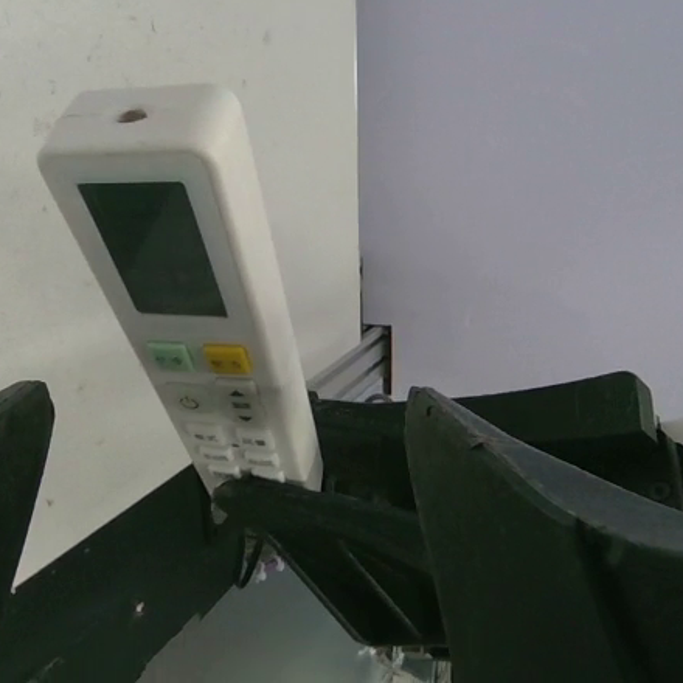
Check whether the width of the remote control at 177,295 is under 3 inches. Format: JSON
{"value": true}
How far back from the lens is the remote control at 177,295? Measure in inches. No need to be exact. Format: JSON
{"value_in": 6}
